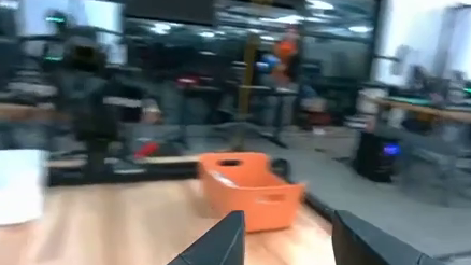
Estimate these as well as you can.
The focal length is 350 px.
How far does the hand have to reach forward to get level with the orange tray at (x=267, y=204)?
385 millimetres
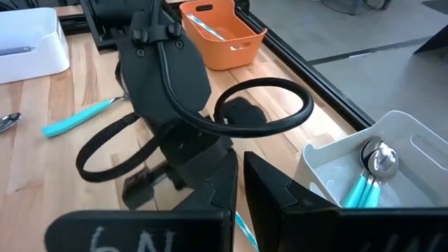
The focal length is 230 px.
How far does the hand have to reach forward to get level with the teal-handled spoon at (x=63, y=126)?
240 millimetres
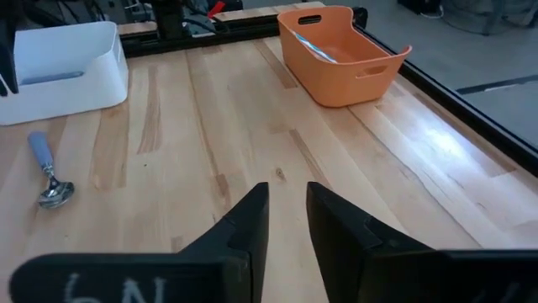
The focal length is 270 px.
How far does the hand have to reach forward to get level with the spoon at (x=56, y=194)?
162 millimetres
